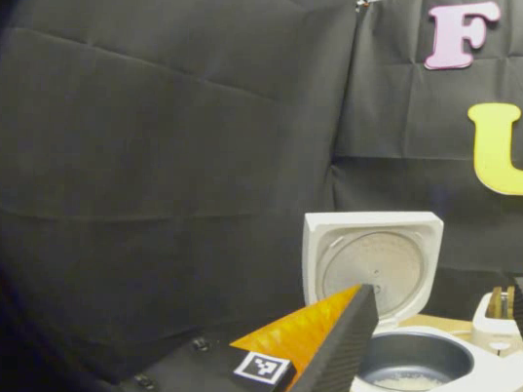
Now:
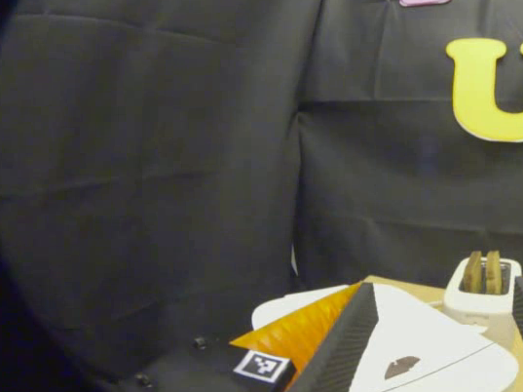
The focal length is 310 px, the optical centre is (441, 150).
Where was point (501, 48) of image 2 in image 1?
[516, 112]
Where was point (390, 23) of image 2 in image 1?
[416, 86]
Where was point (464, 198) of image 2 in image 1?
[484, 243]
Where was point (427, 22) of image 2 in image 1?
[449, 86]
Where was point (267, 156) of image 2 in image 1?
[303, 203]
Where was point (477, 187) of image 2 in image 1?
[496, 234]
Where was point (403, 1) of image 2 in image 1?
[428, 64]
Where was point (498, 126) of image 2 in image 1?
[513, 182]
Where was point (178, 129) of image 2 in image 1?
[225, 175]
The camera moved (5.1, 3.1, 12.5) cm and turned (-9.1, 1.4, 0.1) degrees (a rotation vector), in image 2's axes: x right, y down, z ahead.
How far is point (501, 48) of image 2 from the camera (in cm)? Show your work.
Match in image 1: (516, 112)
Lens distortion: too large to triangulate
Estimated depth ≈ 83.4 cm
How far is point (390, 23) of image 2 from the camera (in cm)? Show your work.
Match in image 1: (416, 86)
Lens distortion: too large to triangulate
Estimated depth ≈ 95.9 cm
